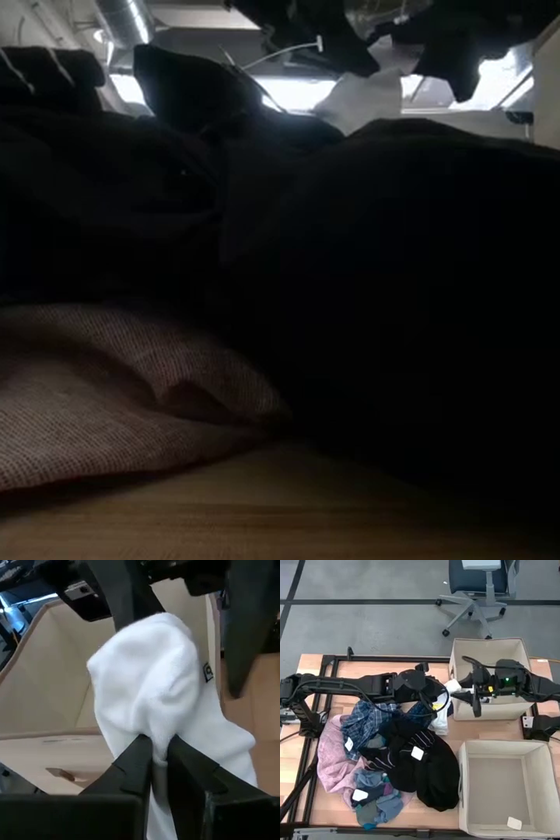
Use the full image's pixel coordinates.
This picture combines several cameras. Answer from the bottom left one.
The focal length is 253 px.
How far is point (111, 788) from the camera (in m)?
0.06
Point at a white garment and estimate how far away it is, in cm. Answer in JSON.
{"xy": [159, 684], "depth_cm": 9.8}
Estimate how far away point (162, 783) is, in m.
0.09
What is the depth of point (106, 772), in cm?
7.0
